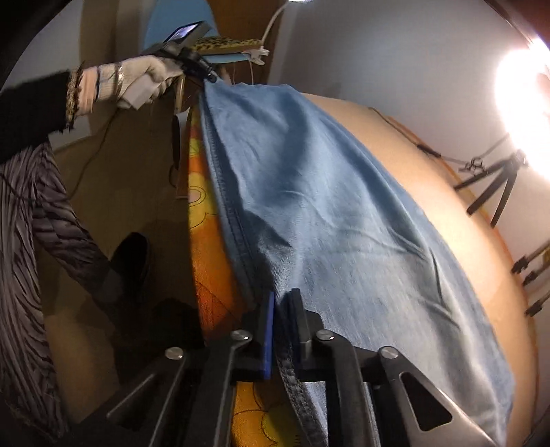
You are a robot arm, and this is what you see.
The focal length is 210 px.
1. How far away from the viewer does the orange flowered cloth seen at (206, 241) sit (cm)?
15.0 cm
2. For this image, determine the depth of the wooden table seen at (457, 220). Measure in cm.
26.5 cm
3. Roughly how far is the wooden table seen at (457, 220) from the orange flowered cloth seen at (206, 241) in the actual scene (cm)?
38.1 cm
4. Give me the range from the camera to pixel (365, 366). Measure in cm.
6.1 cm
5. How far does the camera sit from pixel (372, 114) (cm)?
44.4 cm
